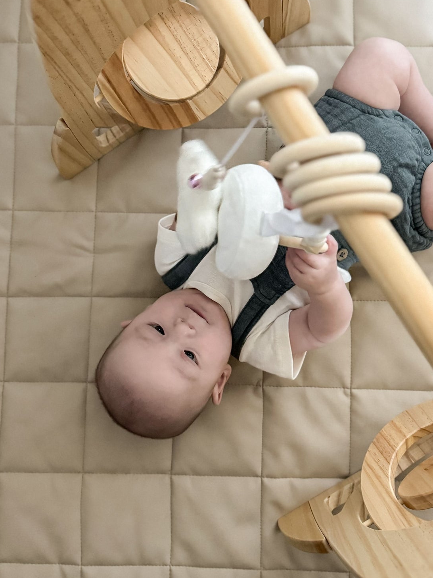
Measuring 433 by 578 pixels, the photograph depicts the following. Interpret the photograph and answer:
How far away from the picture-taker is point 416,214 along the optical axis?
92 cm

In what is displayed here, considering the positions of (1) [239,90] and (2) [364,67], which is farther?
(2) [364,67]

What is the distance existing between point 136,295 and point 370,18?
2.13 ft

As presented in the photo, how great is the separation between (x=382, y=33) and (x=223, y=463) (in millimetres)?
801

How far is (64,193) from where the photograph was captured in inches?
41.0

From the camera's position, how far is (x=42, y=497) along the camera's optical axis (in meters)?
0.99

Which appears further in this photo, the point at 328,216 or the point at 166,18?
the point at 166,18

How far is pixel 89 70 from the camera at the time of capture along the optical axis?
0.74 meters

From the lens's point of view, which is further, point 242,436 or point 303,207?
point 242,436

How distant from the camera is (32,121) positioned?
1.05m

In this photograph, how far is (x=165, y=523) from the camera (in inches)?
38.5

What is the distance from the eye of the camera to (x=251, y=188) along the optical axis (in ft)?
1.71

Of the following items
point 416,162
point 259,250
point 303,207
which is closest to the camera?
point 303,207

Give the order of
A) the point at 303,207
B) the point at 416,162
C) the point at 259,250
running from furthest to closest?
the point at 416,162, the point at 259,250, the point at 303,207

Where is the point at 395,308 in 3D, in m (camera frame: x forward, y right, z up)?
(0.35, 0.11, -0.01)

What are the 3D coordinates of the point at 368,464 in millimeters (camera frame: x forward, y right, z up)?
(761, 197, -227)

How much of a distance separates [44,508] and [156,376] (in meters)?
0.34

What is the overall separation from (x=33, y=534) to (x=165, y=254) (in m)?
0.51

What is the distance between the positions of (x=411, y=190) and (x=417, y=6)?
0.37m

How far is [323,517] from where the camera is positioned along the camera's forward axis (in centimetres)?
78

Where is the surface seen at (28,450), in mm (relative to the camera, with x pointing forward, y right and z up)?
(1002, -316, -271)

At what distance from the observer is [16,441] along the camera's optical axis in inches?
39.5

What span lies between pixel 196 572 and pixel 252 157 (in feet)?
2.30
